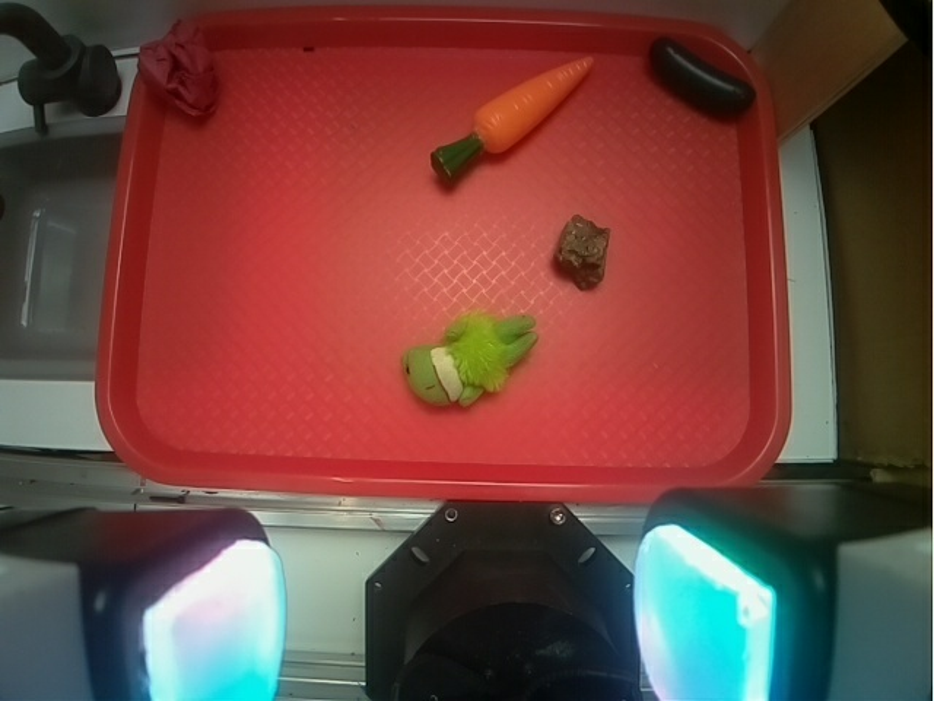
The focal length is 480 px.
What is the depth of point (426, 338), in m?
0.294
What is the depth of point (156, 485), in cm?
29.4
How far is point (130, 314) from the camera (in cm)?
29.1
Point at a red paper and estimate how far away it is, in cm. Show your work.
Location: (177, 64)
Endpoints: (161, 40), (212, 111)
Apparent size = sqrt((212 - 161)^2 + (111 - 40)^2) = 87 px
Physical size: about 5.0 cm
Distance = focal length * physical size / apparent size = 480 * 5.0 / 87 = 27.6 cm
